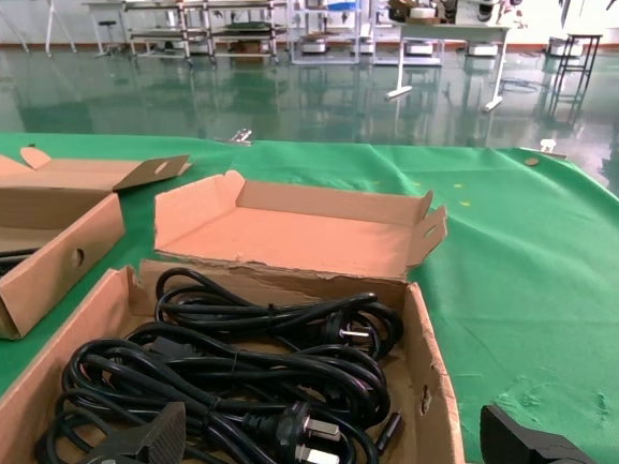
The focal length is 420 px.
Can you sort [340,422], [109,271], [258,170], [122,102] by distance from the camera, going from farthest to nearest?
[122,102]
[258,170]
[109,271]
[340,422]

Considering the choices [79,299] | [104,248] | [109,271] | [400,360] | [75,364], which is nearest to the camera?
[75,364]

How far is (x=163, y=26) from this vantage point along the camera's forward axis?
5507 millimetres

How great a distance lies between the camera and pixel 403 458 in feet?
0.80

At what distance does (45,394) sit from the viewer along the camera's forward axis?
0.26 metres

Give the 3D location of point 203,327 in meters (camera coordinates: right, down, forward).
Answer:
(-0.080, 0.072, 0.318)

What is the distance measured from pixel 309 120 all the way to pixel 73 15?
421.4 centimetres

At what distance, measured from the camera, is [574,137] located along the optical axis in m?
3.01

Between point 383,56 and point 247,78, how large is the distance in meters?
1.69

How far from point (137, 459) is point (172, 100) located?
4.38m

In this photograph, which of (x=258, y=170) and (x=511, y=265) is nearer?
(x=511, y=265)

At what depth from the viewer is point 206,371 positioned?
0.28 m

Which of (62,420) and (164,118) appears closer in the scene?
(62,420)

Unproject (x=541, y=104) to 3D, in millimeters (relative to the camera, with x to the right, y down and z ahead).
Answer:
(2052, -1131, 3672)

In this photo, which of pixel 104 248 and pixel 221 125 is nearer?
pixel 104 248

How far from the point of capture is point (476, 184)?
0.58 metres

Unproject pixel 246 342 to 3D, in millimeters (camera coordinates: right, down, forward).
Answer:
(-49, 86, 327)

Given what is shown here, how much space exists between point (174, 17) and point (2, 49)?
8.392 ft

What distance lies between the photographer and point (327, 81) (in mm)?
4462

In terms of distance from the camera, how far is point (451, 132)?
3139 millimetres

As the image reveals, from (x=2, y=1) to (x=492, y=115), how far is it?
20.588 feet

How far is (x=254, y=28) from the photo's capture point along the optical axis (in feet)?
16.69

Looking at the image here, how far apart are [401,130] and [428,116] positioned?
414mm
